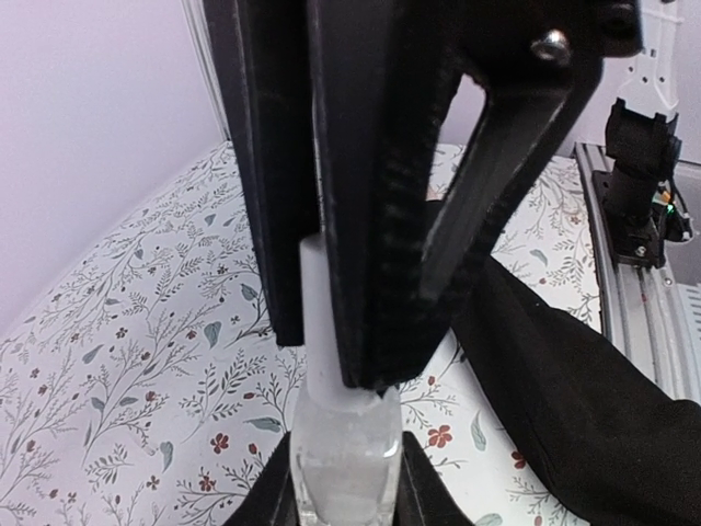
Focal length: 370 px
depth of the point at (344, 307)
a: 36 millimetres b: 73 millimetres c: 105 millimetres d: 51 millimetres
d
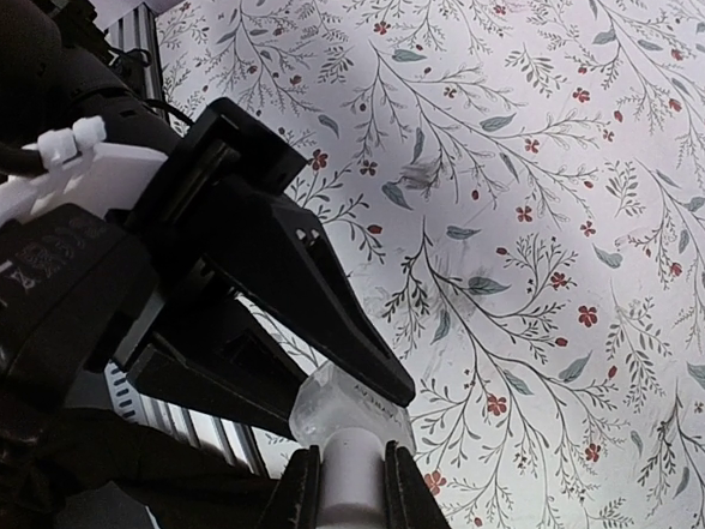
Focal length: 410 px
depth of the point at (685, 114)
a: 284 millimetres b: 609 millimetres c: 132 millimetres d: 62 millimetres
a
